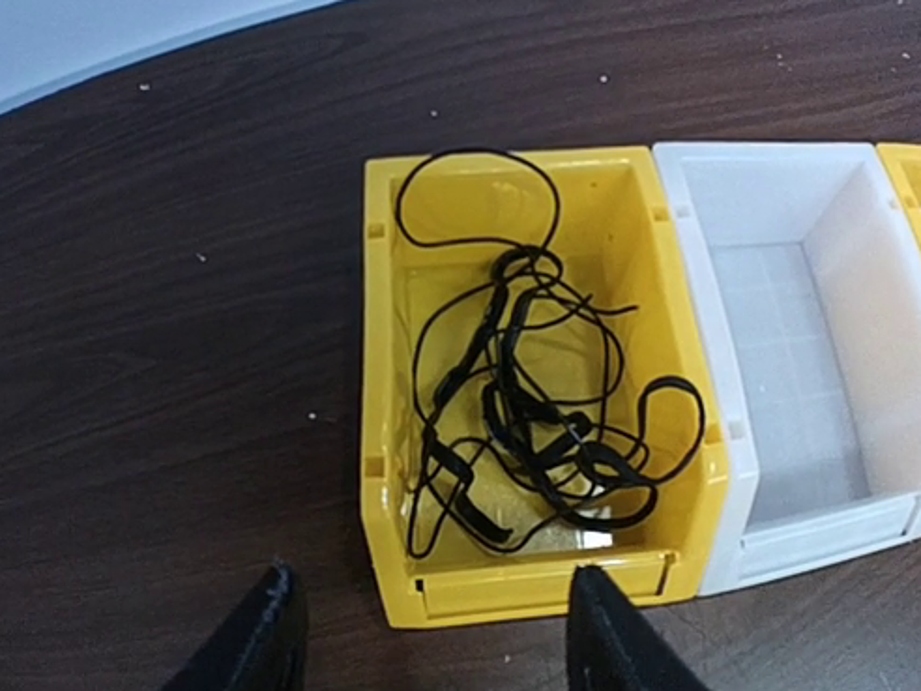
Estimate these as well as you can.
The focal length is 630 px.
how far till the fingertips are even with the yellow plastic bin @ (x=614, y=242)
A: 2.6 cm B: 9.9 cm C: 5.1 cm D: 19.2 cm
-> D
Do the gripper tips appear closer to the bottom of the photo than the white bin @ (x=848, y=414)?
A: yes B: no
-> A
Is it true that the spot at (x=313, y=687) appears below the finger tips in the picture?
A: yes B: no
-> A
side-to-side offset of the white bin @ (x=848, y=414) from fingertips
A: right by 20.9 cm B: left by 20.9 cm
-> A
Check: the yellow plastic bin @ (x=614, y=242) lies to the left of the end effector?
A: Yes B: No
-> B
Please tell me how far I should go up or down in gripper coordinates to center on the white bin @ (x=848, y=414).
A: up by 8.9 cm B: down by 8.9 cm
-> B
